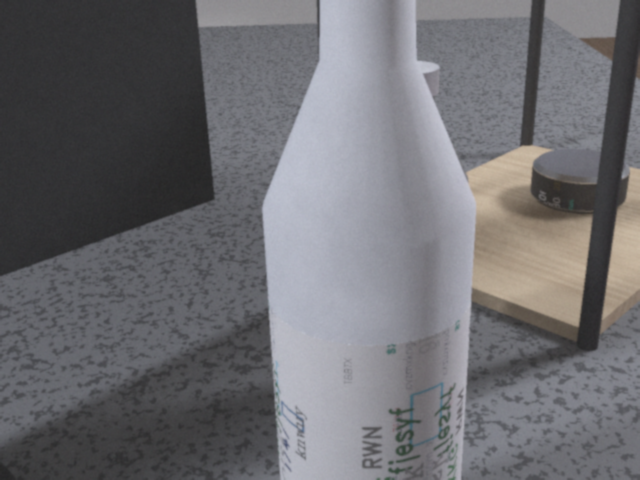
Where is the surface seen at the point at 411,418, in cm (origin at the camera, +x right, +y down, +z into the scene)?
(3.2, 6.3, 27.8)

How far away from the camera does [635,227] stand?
0.667 metres

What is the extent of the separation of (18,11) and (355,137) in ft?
0.804

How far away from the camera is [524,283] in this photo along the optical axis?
584 millimetres

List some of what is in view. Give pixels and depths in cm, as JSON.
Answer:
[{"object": "can", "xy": [570, 180], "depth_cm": 68.4}]

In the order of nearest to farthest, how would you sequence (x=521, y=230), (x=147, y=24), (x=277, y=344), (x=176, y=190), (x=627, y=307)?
(x=277, y=344), (x=147, y=24), (x=176, y=190), (x=627, y=307), (x=521, y=230)

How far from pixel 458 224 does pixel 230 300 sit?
36.2 centimetres

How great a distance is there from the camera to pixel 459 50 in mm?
1385

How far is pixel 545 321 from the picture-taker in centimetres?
54.5

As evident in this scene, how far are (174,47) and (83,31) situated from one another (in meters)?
0.061

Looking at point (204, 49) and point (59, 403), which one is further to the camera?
point (204, 49)

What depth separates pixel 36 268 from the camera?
2.159 ft

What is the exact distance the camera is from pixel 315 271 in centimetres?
25.7

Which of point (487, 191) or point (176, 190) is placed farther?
point (487, 191)

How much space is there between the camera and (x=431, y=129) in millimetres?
255

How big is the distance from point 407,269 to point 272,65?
1.119m

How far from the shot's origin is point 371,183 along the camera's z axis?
0.808ft

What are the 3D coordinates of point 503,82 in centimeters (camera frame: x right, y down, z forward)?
(27.4, -23.5, 117.2)
